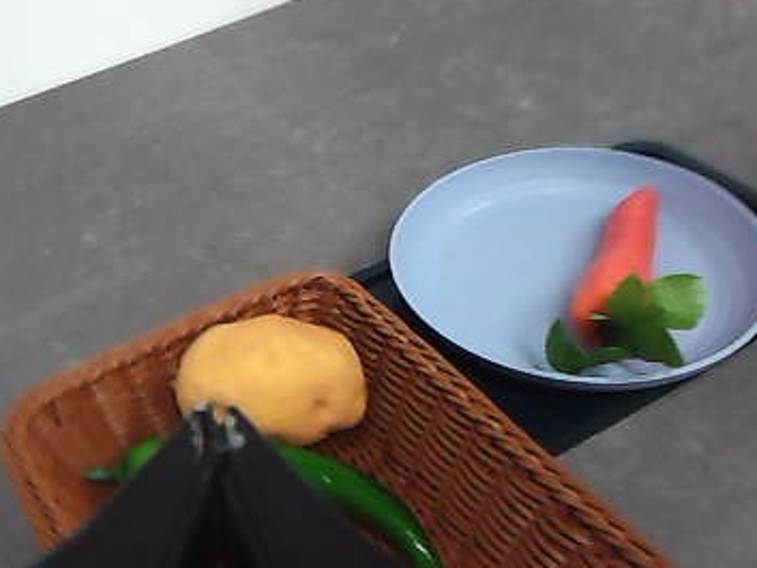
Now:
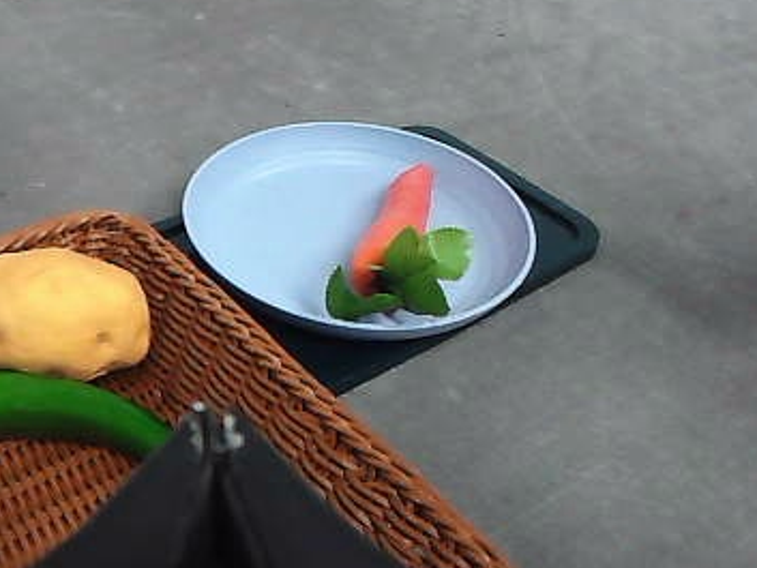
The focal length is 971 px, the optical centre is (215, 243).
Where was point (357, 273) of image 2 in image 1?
[578, 323]
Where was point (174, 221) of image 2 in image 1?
[382, 267]
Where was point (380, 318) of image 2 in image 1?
[608, 368]
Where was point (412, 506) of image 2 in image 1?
out of view
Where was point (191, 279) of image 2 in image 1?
[404, 340]
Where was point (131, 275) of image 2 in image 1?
[343, 336]
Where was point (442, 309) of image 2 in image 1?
[676, 360]
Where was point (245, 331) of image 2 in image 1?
[463, 395]
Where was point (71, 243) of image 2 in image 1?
[283, 306]
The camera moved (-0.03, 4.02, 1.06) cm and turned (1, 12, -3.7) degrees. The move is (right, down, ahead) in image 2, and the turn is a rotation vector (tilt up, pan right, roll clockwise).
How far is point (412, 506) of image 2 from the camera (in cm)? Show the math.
Match in image 1: out of view, so can't triangulate
Depth: about 36.4 cm
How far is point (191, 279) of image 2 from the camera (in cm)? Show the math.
Match in image 1: (404, 340)
Lens distortion: small
With the camera's turn undone = (404, 340) rotated by (-1, -12, 3.7) degrees = (192, 361)
Shift in y = 361 - 279 = 82 px
Pixels from centre = 361 - 243 = 118 px
Depth = (focal length * move down - pixels from centre * move ahead) / shift = (971 * 4.02 - 118 * 1.06) / 82 = (3903.42 - 125.08) / 82 = 3778.34 / 82 = 46.1 cm
